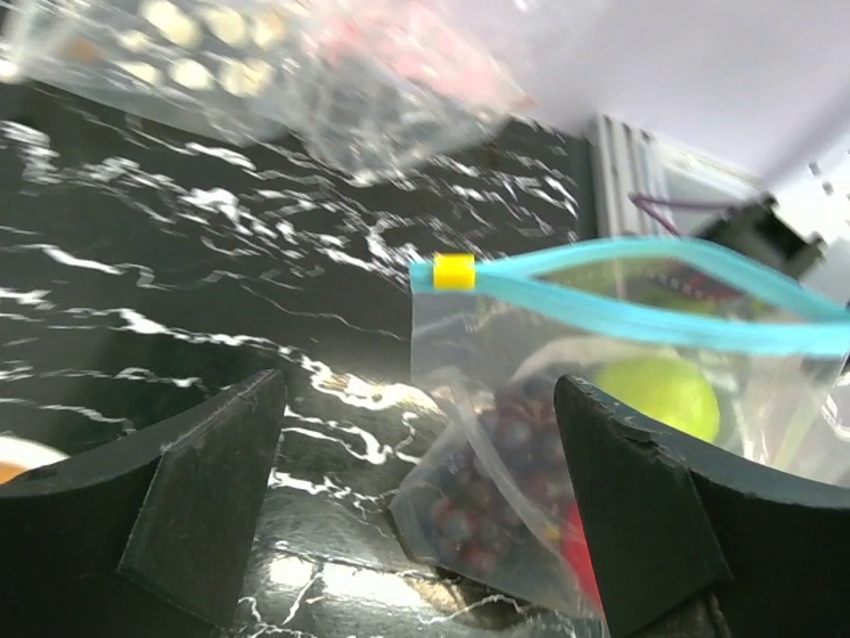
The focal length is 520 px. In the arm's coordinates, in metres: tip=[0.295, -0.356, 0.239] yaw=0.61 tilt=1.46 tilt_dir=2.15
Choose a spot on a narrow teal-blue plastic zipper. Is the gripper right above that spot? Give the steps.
Narrow teal-blue plastic zipper: pixel (506, 279)
Spot straight below the gripper: (318, 541)
Gap right in the image ≈ 0.030 m
Gap up in the image ≈ 0.048 m
Image right, in the arm's axes = (cos(yaw), sin(yaw)) = (cos(0.61), sin(0.61)) = (0.820, 0.573)
Image up, in the arm's axes = (-sin(yaw), cos(yaw)) = (-0.573, 0.820)
Move = gap right × image right + gap up × image up = 0.030 × (0.820, 0.573) + 0.048 × (-0.573, 0.820) = (-0.003, 0.057) m
Goal = tip + move = (0.295, -0.356) + (-0.003, 0.057) = (0.292, -0.299) m
Distance to move = √((-0.003)² + 0.057²) = 0.057 m
Lined up (within 0.02 m)? 0.057 ≥ 0.02, so no
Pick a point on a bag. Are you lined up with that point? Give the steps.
Bag: pixel (700, 338)
Spot straight below the gripper: (318, 541)
Gap right in the image ≈ 0.096 m
Gap up in the image ≈ 0.028 m
Image right, in the arm's axes = (cos(yaw), sin(yaw)) = (cos(0.61), sin(0.61)) = (0.820, 0.573)
Image up, in the arm's axes = (-sin(yaw), cos(yaw)) = (-0.573, 0.820)
Move = gap right × image right + gap up × image up = 0.096 × (0.820, 0.573) + 0.028 × (-0.573, 0.820) = (0.063, 0.078) m
Goal = tip + move = (0.295, -0.356) + (0.063, 0.078) = (0.358, -0.278) m
Distance to move = √(0.063² + 0.078²) = 0.100 m
Lined up (within 0.02 m)? 0.100 ≥ 0.02, so no
